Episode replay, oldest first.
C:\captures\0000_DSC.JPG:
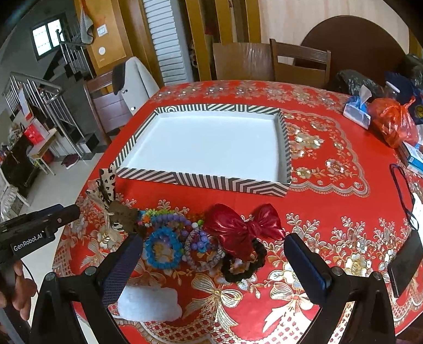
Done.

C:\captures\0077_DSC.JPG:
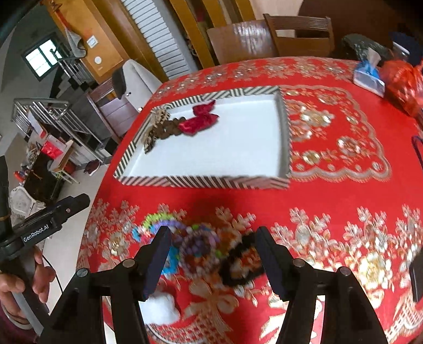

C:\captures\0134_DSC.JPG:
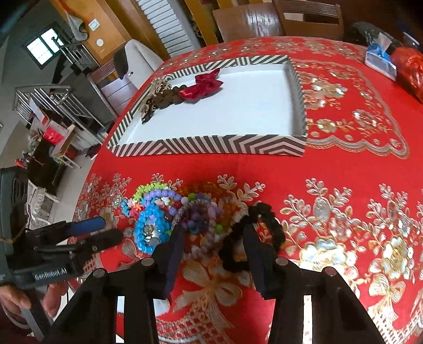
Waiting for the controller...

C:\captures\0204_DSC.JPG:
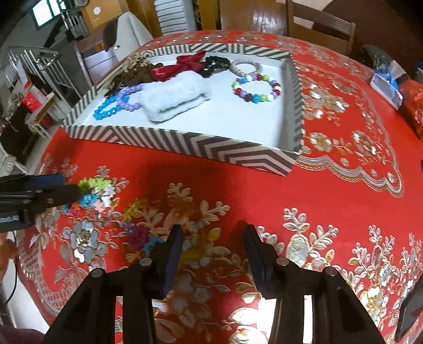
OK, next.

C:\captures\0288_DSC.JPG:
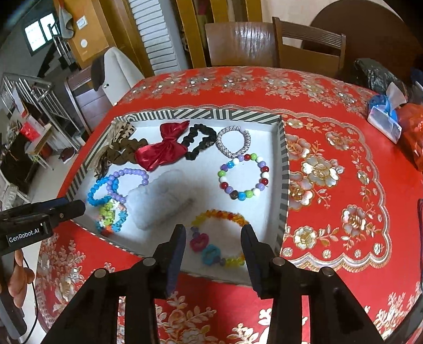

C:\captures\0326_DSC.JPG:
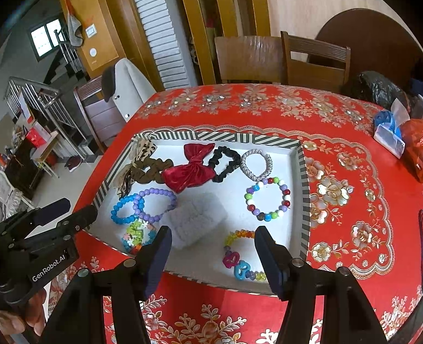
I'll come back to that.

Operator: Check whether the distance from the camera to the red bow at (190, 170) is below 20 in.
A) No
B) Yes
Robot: B
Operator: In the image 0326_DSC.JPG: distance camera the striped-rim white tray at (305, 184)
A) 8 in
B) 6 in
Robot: A
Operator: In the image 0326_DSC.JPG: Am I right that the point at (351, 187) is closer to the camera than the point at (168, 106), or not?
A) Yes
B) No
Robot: A
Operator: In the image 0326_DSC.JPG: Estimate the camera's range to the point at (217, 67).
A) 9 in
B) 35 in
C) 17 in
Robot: B
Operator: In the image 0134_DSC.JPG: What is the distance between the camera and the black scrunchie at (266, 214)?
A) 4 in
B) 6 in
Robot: B
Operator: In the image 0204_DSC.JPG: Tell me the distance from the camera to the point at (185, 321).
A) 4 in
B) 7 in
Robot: A
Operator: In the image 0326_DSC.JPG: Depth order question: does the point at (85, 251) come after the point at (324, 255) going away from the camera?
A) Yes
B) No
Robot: A
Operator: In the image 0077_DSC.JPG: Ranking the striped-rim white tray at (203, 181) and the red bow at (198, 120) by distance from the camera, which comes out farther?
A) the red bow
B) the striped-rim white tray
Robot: A
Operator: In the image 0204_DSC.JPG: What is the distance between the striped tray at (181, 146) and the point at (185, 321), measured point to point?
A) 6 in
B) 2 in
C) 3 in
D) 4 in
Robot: A
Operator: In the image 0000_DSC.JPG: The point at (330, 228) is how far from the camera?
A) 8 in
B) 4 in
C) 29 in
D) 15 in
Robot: A
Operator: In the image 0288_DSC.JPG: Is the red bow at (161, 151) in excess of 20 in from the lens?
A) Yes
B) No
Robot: B
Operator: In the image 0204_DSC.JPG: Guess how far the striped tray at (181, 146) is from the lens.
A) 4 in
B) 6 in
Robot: B
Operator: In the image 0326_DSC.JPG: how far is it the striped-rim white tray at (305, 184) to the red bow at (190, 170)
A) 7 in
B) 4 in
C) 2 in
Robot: A
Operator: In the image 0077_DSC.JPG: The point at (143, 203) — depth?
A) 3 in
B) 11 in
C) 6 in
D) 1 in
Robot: B
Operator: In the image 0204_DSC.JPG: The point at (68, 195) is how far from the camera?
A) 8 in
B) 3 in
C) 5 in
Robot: C
